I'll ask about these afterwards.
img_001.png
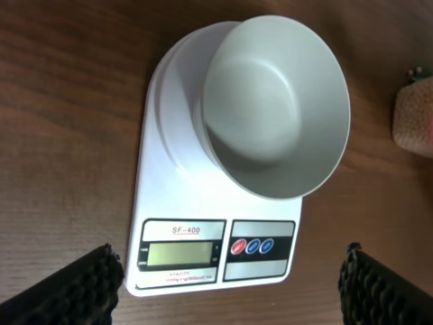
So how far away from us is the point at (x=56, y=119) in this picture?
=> 21.0 cm.
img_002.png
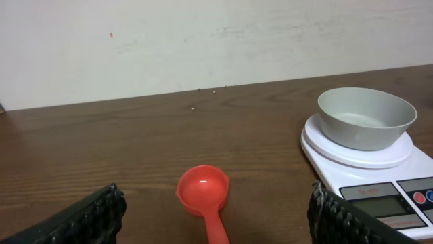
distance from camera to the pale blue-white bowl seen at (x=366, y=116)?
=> 34.8 cm.
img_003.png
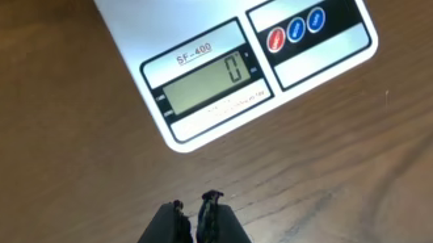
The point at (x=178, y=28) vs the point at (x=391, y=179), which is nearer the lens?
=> The point at (x=178, y=28).
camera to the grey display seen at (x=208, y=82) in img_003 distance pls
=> 26.1 cm.
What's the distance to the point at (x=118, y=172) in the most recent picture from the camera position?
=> 27.5 cm.
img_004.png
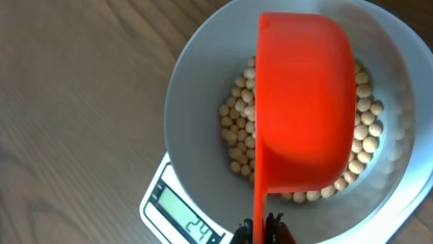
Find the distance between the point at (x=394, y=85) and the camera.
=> 13.6 cm.
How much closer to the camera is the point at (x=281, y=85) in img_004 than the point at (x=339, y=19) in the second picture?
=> 45.7 cm.
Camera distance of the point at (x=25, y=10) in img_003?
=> 26.5 cm.
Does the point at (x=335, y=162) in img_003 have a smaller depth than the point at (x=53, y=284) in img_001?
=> No.
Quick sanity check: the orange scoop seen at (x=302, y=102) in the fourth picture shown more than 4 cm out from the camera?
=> Yes.
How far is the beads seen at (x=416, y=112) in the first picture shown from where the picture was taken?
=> 32.6 cm.
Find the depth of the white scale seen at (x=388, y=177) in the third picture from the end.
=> 27.0 cm.
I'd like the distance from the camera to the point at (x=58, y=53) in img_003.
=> 26.9 cm.
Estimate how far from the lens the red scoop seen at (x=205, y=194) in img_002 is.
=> 29.4 cm.
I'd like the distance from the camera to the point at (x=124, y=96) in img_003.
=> 27.4 cm.
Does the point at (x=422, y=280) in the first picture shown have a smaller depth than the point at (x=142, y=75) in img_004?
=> No.
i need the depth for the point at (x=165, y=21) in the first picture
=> 24.0 cm.
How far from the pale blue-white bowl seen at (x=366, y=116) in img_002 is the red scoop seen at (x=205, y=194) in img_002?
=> 28.0 cm.
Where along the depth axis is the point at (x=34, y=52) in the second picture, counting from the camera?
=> 53.5 cm.
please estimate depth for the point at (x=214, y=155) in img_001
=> 16.8 cm.
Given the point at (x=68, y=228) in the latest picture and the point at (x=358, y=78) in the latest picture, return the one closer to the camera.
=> The point at (x=358, y=78) in the latest picture.
